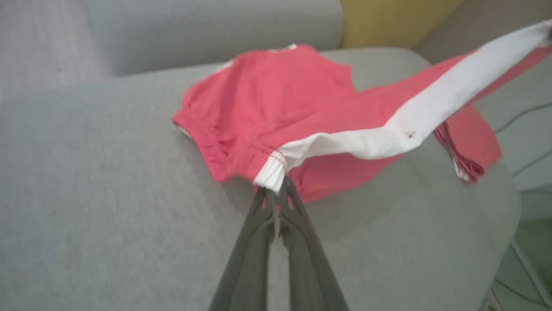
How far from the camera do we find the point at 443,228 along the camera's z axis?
0.986ft

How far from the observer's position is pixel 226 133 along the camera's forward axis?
0.199m

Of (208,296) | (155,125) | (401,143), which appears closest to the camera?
(401,143)

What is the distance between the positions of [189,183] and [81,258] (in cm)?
9.9

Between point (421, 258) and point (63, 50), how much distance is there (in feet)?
3.275

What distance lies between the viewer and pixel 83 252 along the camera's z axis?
15.8 centimetres

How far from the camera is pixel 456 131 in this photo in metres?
0.371

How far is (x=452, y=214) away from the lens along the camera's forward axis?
320 mm

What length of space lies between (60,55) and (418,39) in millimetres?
1119

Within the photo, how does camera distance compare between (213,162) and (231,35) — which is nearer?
(213,162)

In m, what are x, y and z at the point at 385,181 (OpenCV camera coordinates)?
(0.151, 0.023, 0.288)

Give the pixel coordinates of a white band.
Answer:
(423,112)

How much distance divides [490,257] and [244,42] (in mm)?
598

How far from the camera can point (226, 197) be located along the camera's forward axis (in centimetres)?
21.0

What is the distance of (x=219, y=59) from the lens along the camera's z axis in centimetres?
41.7

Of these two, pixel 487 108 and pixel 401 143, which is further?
pixel 487 108

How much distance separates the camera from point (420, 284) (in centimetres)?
25.1

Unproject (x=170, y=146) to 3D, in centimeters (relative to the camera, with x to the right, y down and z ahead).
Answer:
(-10.9, -1.8, 21.5)
